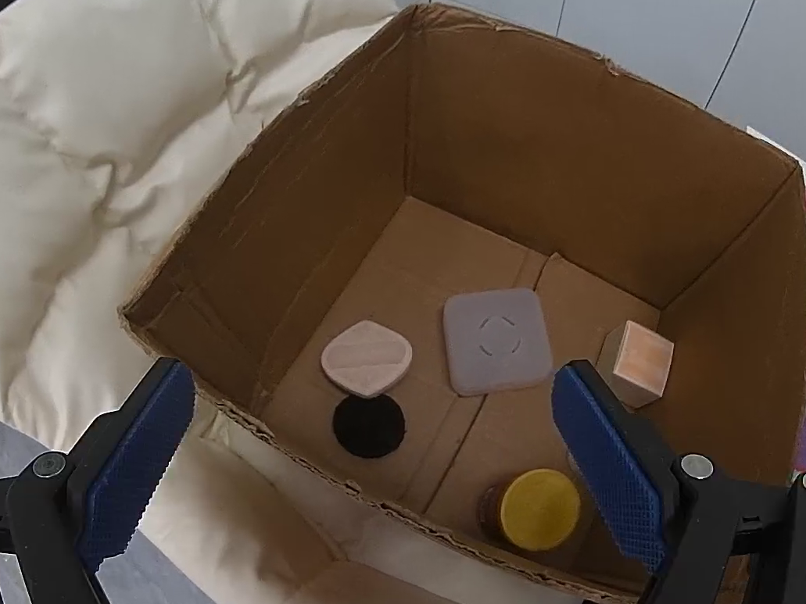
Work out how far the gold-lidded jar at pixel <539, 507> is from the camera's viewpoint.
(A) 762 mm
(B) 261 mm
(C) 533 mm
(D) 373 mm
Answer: B
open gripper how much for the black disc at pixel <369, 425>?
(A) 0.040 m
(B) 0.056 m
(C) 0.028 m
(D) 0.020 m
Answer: B
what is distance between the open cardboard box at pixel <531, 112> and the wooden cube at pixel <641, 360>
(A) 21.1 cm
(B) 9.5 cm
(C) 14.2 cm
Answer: A
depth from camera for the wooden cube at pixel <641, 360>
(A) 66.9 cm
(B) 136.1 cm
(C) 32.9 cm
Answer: C
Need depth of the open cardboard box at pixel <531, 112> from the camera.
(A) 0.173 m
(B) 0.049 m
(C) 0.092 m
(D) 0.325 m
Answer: D
